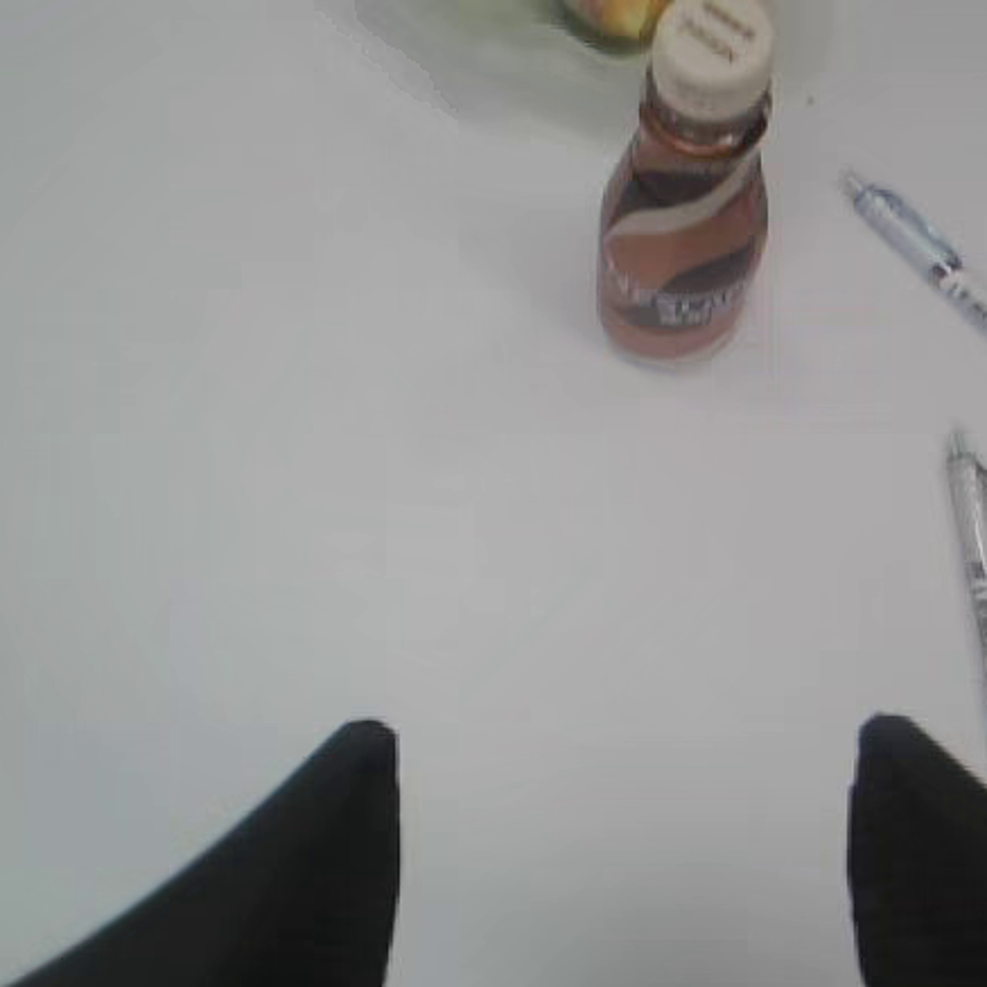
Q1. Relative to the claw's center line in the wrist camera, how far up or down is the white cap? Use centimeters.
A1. 8.1 centimeters up relative to the gripper axis.

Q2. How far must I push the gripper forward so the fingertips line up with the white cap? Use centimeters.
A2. It's 21.4 centimeters.

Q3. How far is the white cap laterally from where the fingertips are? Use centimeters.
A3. Estimate: 2.3 centimeters to the right.

